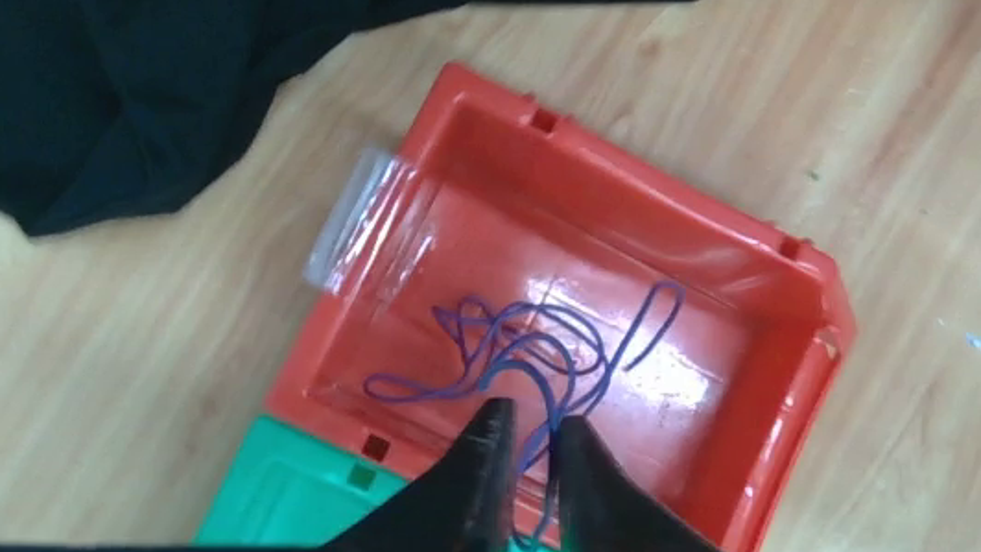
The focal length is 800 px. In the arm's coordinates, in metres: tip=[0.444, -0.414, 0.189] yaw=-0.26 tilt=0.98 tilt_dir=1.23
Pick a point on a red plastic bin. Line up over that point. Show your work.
Red plastic bin: at (520, 211)
Spot straight below the gripper: (488, 415)
Offset right in the image ~ 0.011 m
Offset up in the image ~ 0.080 m
Image right, in the arm's axes = (cos(yaw), sin(yaw)) = (cos(-0.26), sin(-0.26)) = (0.966, -0.257)
Image up, in the arm's axes = (-sin(yaw), cos(yaw)) = (0.257, 0.966)
Move = offset right * image right + offset up * image up = 0.011 * (0.966, -0.257) + 0.080 * (0.257, 0.966) = (0.031, 0.074) m
Target = tip + move = (0.444, -0.414) + (0.031, 0.074) = (0.475, -0.340) m
Distance to move = sqrt(0.031**2 + 0.074**2) = 0.080 m
Already lined up (within 0.02 m)? 0.080 >= 0.02, so no
